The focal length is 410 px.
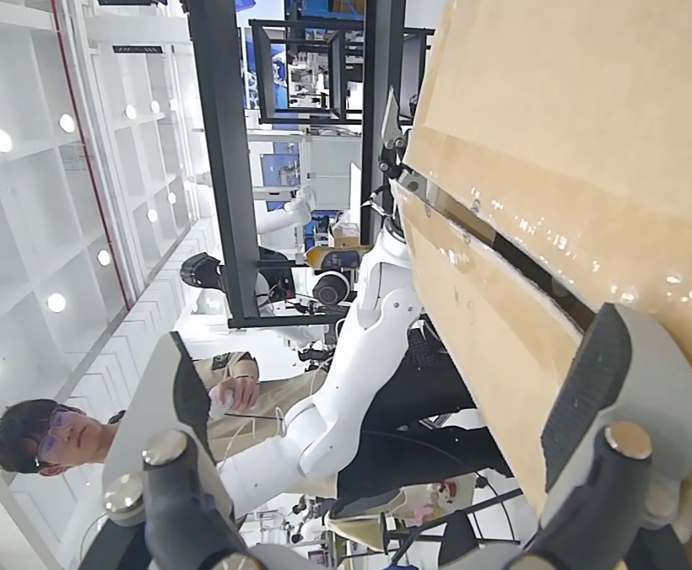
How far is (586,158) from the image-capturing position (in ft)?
0.38

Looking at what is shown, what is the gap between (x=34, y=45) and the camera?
4180mm

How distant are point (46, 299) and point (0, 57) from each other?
230.2cm

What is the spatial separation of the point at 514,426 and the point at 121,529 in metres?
0.16

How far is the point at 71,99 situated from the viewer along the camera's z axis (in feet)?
15.38

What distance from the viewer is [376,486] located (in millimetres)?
971

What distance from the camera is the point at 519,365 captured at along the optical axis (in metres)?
0.17

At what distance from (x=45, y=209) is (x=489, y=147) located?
210.20 inches

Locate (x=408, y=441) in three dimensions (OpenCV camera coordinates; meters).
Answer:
(0.147, 0.409, 1.008)

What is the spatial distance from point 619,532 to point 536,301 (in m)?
0.11

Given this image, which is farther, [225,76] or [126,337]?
[126,337]

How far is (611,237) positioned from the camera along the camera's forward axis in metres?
0.10

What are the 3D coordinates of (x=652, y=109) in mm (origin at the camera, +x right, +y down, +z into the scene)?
(75, -43, 90)

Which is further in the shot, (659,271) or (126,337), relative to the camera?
(126,337)

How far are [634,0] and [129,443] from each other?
16.3cm

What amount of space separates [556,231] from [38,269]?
5249 mm

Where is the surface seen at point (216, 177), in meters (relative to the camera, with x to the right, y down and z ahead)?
(-0.248, -0.192, 0.800)

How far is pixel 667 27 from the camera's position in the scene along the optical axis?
0.09 meters

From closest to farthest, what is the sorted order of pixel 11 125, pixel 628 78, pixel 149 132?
pixel 628 78 → pixel 11 125 → pixel 149 132

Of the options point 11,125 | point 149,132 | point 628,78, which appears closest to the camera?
point 628,78

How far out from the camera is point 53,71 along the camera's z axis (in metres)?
4.44

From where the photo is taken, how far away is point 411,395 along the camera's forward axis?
1.04m

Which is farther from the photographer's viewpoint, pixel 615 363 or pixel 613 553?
pixel 615 363
